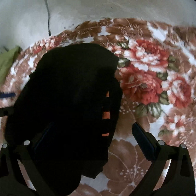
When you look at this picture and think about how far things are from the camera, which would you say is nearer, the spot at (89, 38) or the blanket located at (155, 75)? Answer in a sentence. Checking the spot at (89, 38) against the blanket located at (155, 75), the one with less depth is the blanket located at (155, 75).
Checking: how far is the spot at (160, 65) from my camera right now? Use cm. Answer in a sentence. The spot at (160, 65) sits 26.2 centimetres from the camera.
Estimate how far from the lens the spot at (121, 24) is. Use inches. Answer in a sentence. The spot at (121, 24) is at a depth of 12.7 inches.
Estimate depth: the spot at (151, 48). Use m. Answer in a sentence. In this image, the depth of the spot at (151, 48) is roughly 0.285 metres.
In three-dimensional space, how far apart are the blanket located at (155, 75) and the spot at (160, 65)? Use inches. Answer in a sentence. As the crow flies, the blanket located at (155, 75) to the spot at (160, 65) is 2.4 inches.
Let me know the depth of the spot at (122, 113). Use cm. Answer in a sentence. From the lens, the spot at (122, 113) is about 22.4 centimetres away.
